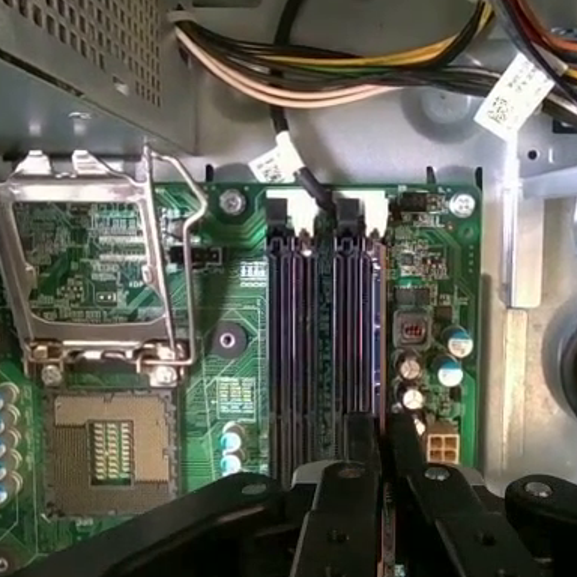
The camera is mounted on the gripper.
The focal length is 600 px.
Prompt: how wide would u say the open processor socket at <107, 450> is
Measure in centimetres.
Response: 4.0 centimetres

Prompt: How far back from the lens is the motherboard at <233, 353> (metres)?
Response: 0.189 metres

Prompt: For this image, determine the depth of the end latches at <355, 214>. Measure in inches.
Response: 6.6 inches

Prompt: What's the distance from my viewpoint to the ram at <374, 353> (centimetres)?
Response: 17.7 centimetres

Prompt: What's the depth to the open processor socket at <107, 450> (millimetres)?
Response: 190 millimetres

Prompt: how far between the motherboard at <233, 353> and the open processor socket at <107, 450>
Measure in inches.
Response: 2.0 inches

